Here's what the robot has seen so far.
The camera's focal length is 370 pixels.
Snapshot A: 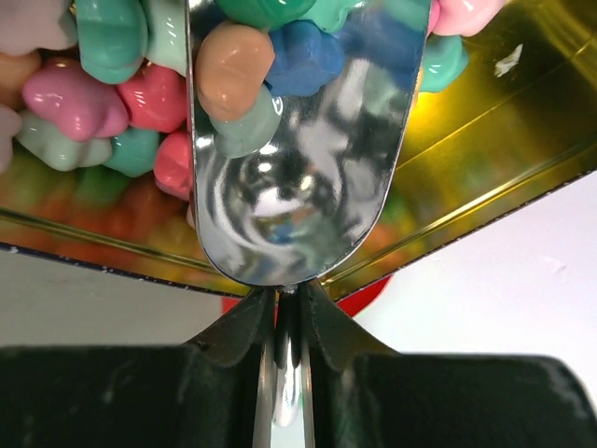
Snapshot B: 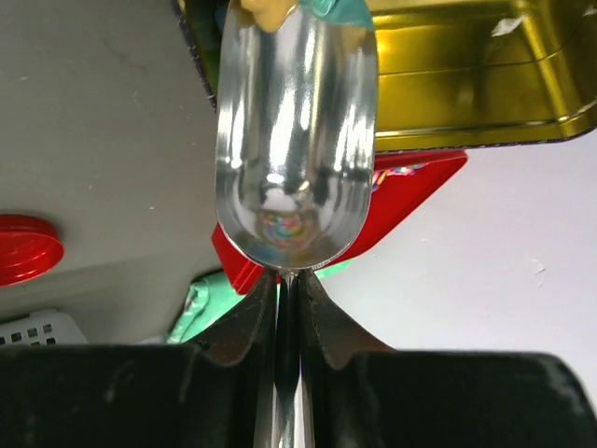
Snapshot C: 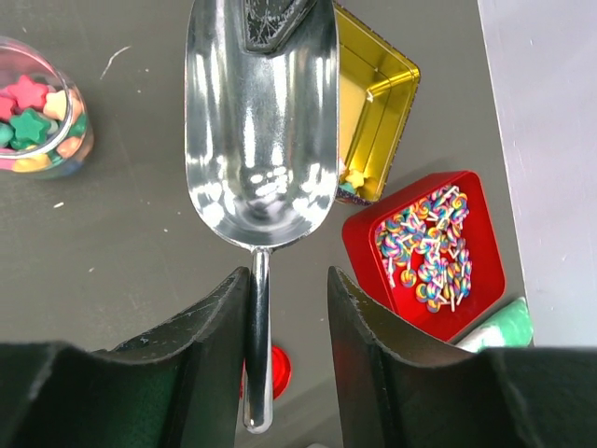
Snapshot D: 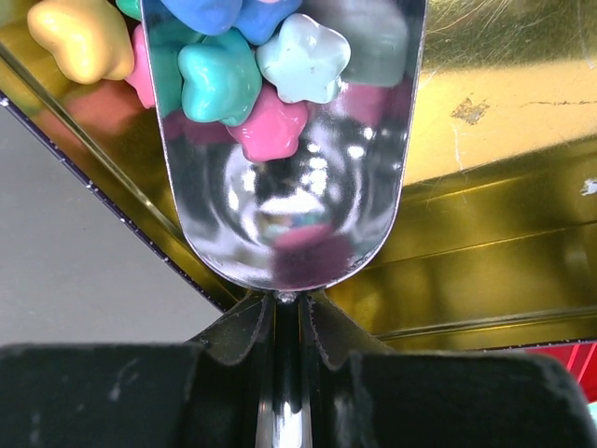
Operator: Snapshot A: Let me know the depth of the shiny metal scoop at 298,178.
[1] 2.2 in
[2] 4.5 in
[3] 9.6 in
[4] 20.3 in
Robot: [2]
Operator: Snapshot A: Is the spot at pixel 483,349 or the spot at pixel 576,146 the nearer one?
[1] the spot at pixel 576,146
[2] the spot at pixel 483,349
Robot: [1]
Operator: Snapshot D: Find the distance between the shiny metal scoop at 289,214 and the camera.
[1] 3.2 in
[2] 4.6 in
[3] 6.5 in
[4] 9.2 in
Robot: [2]
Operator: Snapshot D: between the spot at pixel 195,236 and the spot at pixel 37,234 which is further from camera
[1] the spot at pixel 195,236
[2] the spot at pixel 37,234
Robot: [2]
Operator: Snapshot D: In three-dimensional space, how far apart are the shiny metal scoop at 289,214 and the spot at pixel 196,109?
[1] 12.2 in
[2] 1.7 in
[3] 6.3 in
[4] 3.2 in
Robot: [2]
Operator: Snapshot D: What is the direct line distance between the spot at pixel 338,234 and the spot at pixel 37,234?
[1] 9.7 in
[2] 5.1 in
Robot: [2]
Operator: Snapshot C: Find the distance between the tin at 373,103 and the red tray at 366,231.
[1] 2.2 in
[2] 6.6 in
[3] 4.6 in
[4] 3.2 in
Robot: [2]
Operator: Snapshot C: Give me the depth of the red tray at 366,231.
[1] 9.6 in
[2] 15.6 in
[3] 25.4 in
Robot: [2]
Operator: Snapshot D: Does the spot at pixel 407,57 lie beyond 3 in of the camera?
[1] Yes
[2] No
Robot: [1]
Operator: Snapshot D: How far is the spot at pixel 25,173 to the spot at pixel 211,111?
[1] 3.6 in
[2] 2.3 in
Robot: [1]
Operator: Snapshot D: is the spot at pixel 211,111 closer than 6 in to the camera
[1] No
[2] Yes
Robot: [2]
